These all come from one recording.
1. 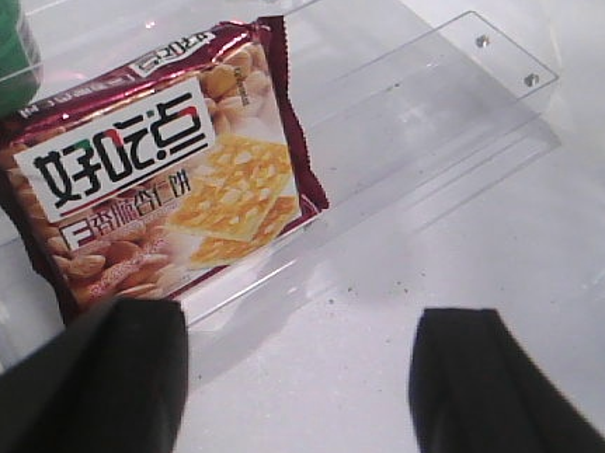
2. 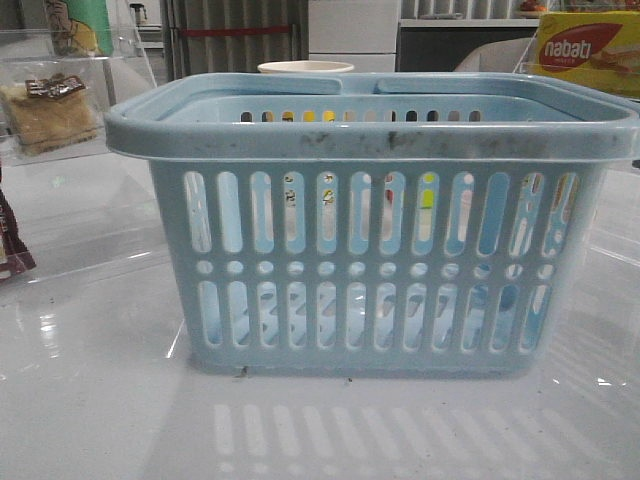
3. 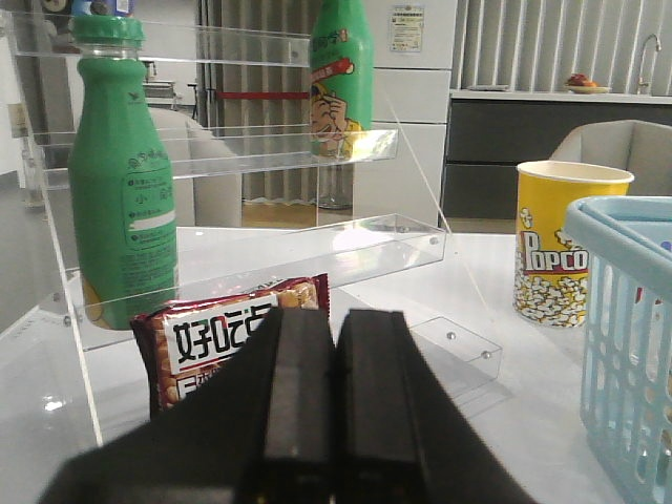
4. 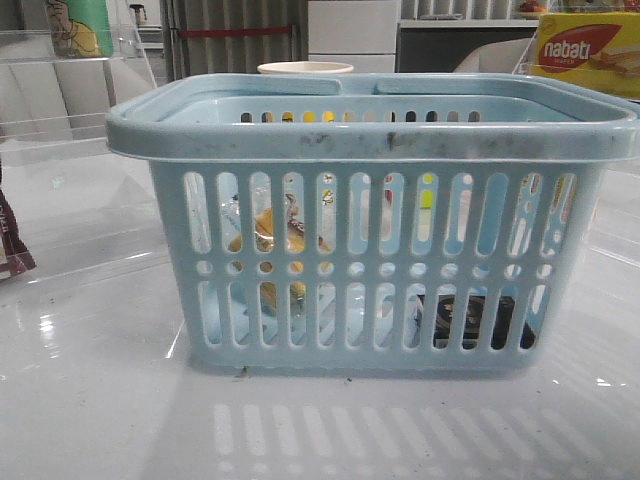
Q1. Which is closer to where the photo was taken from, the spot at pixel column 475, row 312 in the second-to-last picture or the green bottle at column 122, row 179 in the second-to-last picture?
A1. The green bottle at column 122, row 179 in the second-to-last picture.

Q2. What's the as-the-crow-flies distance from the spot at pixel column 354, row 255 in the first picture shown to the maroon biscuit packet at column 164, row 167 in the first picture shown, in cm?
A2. Roughly 13.1 centimeters.

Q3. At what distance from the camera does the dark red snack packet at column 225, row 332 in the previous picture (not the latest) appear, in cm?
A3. Roughly 34.4 centimeters.

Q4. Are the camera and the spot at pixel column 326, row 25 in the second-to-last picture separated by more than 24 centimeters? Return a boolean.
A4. True

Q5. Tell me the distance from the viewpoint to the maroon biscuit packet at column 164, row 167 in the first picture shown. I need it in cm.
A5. Roughly 30.3 centimeters.

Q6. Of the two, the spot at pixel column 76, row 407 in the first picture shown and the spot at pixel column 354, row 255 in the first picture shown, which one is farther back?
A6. The spot at pixel column 354, row 255 in the first picture shown.

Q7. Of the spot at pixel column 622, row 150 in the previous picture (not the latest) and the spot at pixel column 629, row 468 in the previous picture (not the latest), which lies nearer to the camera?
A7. The spot at pixel column 629, row 468 in the previous picture (not the latest).

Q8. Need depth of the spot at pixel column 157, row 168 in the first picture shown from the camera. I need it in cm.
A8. Roughly 30.1 centimeters.

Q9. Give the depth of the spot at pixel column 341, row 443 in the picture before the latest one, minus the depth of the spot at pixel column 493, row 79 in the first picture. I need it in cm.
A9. -39.3 centimeters.

